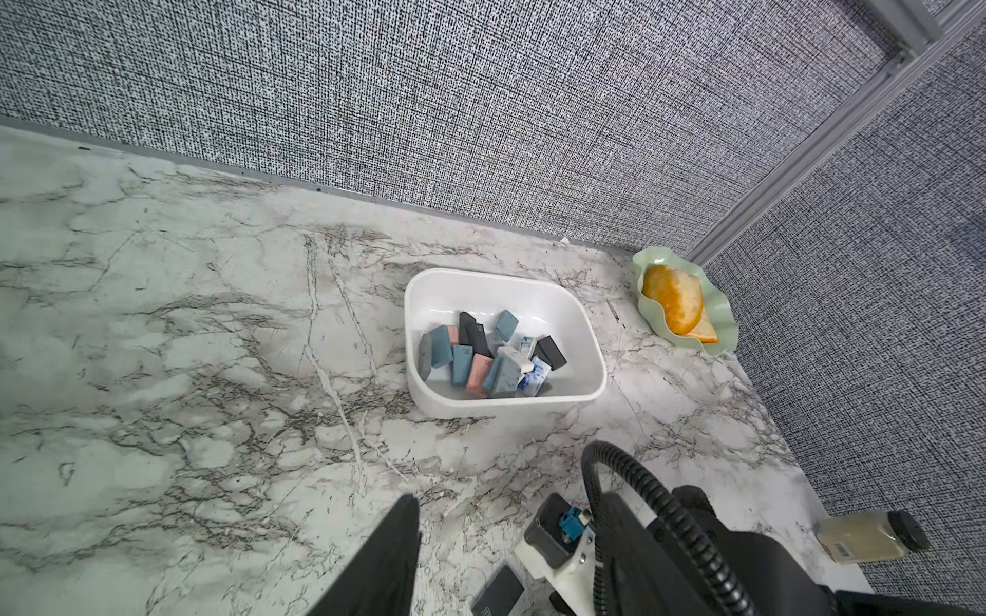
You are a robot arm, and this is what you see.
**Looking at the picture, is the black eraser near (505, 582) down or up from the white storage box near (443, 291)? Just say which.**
down

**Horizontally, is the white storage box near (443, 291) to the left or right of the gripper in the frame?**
left

